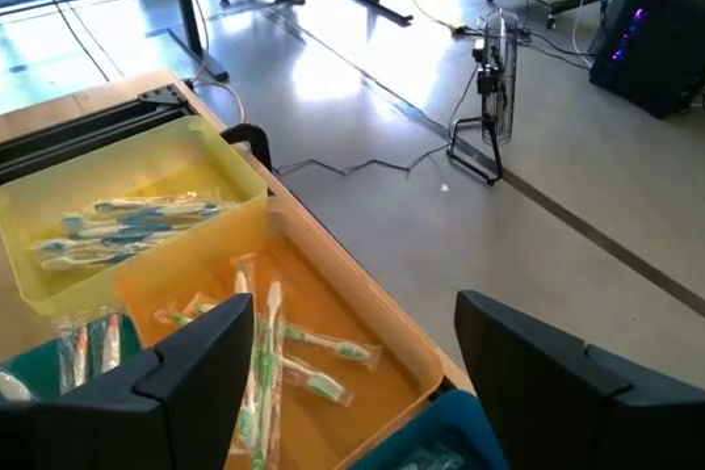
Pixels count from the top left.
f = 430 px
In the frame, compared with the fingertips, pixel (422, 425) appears lower.
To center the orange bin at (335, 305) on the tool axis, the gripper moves 0.2 centimetres right and 16.4 centimetres down.
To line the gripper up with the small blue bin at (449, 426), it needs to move 8.9 centimetres right.
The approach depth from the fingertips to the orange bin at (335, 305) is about 28.3 centimetres.
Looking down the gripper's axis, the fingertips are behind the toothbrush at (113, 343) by 19.0 centimetres.
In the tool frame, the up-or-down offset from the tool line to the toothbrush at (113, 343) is 14.6 centimetres down.
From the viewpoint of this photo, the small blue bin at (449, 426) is 33.3 centimetres away.
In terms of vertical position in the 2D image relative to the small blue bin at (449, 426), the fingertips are further up.
